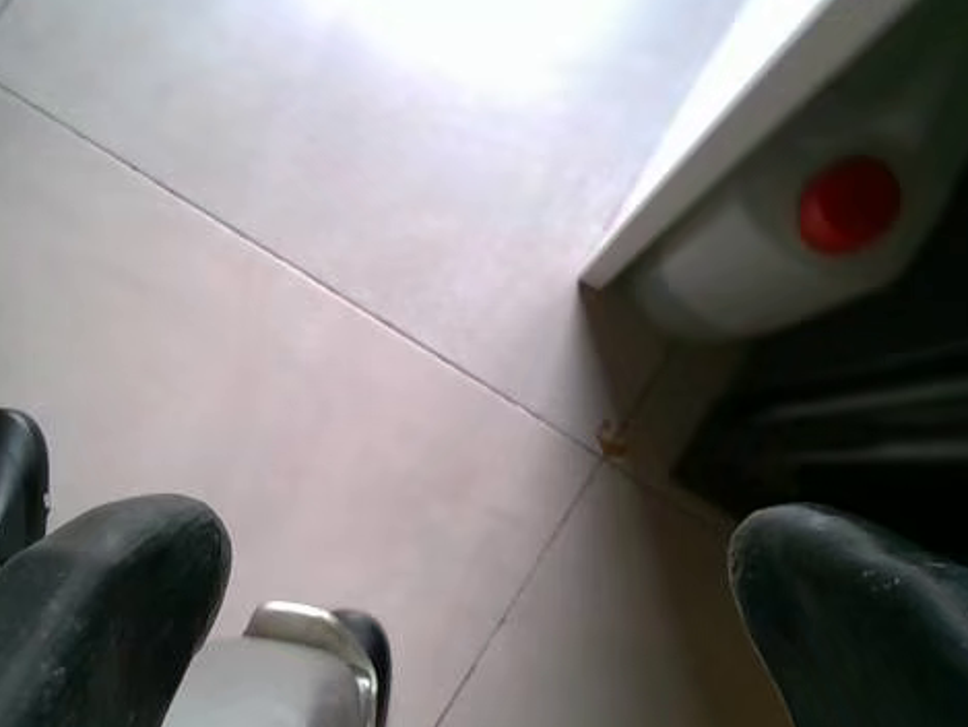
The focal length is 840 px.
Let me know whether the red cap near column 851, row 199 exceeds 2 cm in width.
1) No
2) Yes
2) Yes
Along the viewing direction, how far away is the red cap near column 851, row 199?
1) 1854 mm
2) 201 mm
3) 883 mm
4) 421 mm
4) 421 mm
